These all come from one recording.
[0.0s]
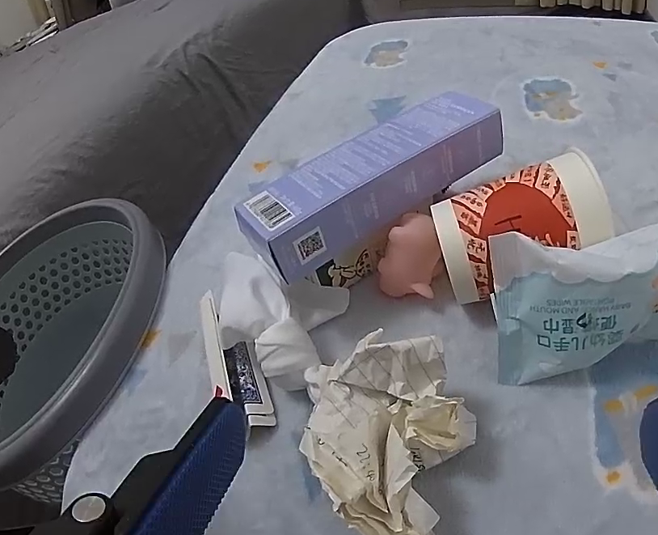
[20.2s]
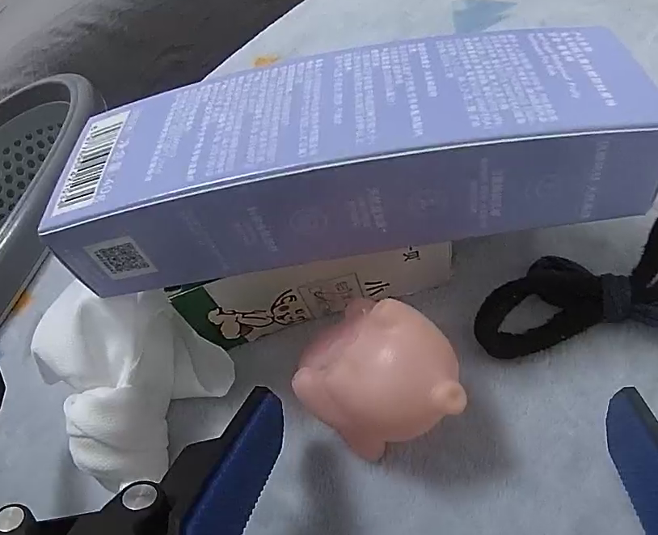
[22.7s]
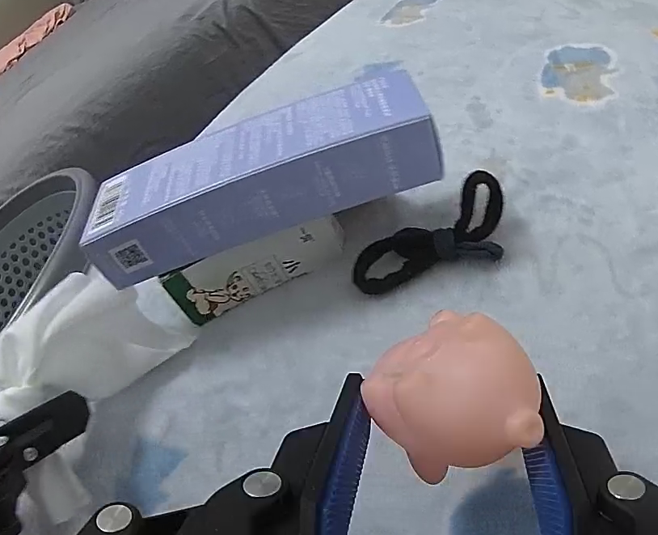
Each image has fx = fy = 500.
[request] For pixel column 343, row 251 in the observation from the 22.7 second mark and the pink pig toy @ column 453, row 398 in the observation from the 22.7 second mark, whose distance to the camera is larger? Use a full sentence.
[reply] Of pixel column 343, row 251 in the observation from the 22.7 second mark and the pink pig toy @ column 453, row 398 in the observation from the 22.7 second mark, the more remote from the camera is pixel column 343, row 251 in the observation from the 22.7 second mark.
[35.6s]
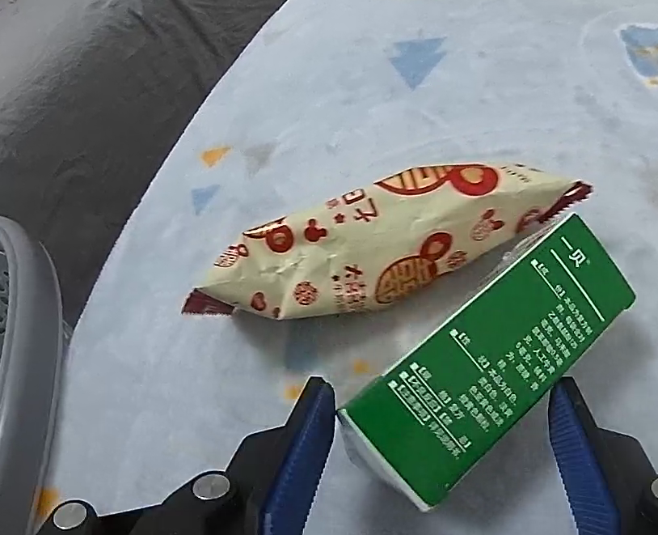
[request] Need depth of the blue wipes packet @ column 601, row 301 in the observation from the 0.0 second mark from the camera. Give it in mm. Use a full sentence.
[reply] Relative to the camera, the blue wipes packet @ column 601, row 301 in the observation from the 0.0 second mark sits at a depth of 177mm.
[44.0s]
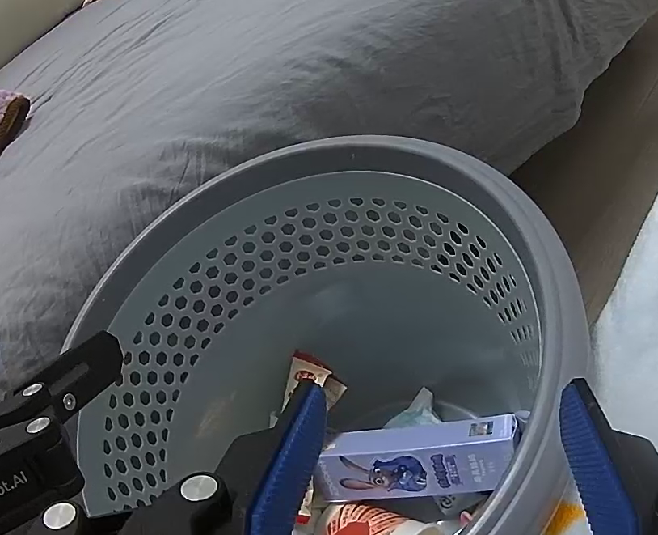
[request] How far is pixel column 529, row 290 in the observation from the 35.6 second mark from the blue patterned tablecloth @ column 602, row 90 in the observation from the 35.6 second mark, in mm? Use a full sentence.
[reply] A straight line from pixel column 529, row 290 in the observation from the 35.6 second mark to the blue patterned tablecloth @ column 602, row 90 in the observation from the 35.6 second mark would be 163mm long.
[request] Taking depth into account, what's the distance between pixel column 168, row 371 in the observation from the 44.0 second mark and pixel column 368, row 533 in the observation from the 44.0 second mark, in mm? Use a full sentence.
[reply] Measured point to point, pixel column 168, row 371 in the observation from the 44.0 second mark and pixel column 368, row 533 in the observation from the 44.0 second mark are 177mm apart.
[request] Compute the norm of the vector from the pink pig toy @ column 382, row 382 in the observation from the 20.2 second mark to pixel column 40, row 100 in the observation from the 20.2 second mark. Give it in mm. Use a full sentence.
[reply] distance from the pink pig toy @ column 382, row 382 in the observation from the 20.2 second mark to pixel column 40, row 100 in the observation from the 20.2 second mark is roughly 363mm
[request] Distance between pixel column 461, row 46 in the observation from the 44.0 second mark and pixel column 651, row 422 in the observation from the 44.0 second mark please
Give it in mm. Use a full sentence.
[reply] The vector from pixel column 461, row 46 in the observation from the 44.0 second mark to pixel column 651, row 422 in the observation from the 44.0 second mark has a length of 420mm.
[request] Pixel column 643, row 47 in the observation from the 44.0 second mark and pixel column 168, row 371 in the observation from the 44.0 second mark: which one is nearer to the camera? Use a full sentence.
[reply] Comparing how far pixel column 643, row 47 in the observation from the 44.0 second mark and pixel column 168, row 371 in the observation from the 44.0 second mark are from the camera, the nearer is pixel column 168, row 371 in the observation from the 44.0 second mark.
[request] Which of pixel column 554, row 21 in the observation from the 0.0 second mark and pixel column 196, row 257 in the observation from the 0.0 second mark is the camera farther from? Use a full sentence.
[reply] Of pixel column 554, row 21 in the observation from the 0.0 second mark and pixel column 196, row 257 in the observation from the 0.0 second mark, the more remote from the camera is pixel column 554, row 21 in the observation from the 0.0 second mark.
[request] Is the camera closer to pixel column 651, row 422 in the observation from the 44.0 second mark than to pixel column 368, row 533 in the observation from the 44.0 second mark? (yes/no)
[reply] Yes
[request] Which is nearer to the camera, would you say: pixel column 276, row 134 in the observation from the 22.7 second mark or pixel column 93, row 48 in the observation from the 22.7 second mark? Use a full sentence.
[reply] In the comparison between pixel column 276, row 134 in the observation from the 22.7 second mark and pixel column 93, row 48 in the observation from the 22.7 second mark, the closer to the camera is pixel column 276, row 134 in the observation from the 22.7 second mark.
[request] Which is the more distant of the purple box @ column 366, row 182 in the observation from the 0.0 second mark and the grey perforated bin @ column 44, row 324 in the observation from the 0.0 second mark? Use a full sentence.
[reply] Between the purple box @ column 366, row 182 in the observation from the 0.0 second mark and the grey perforated bin @ column 44, row 324 in the observation from the 0.0 second mark, the object deeper in the scene is the grey perforated bin.
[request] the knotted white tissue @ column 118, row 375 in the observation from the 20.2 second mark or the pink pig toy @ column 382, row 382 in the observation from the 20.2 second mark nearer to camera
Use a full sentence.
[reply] Of the knotted white tissue @ column 118, row 375 in the observation from the 20.2 second mark and the pink pig toy @ column 382, row 382 in the observation from the 20.2 second mark, the shallower in depth is the pink pig toy.
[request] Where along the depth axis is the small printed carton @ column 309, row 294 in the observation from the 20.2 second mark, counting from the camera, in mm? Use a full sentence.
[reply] The depth at the small printed carton @ column 309, row 294 in the observation from the 20.2 second mark is 143mm.
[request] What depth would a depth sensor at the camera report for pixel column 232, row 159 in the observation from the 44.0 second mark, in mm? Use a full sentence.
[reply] The depth at pixel column 232, row 159 in the observation from the 44.0 second mark is 364mm.
